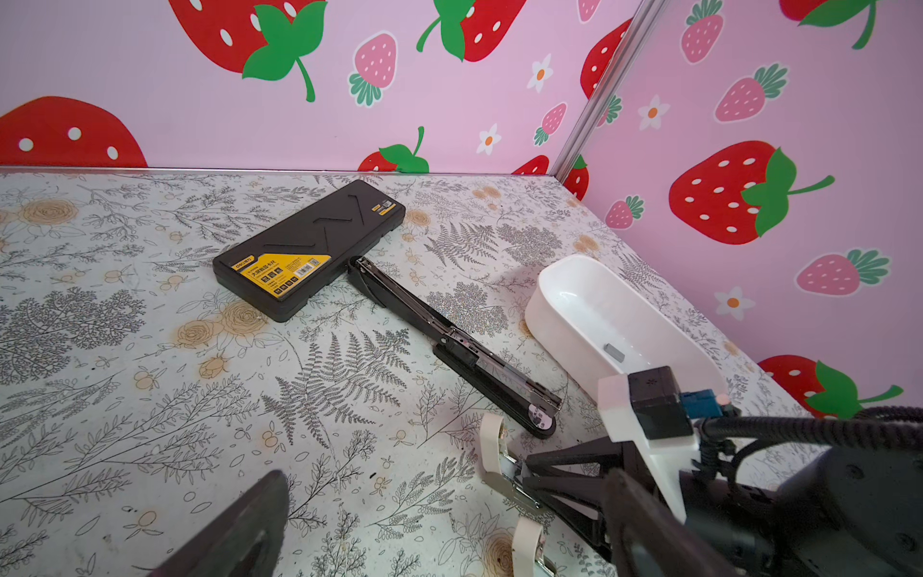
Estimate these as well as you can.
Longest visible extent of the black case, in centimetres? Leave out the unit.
24.2
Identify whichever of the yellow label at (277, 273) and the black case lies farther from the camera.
black case
